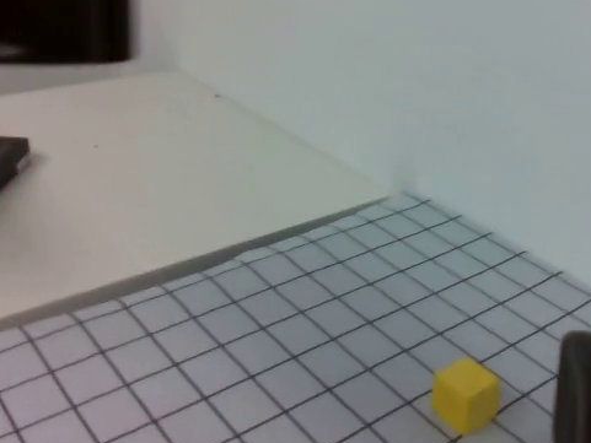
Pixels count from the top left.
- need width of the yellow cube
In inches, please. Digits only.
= 2.1
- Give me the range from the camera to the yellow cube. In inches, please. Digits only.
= 20.3
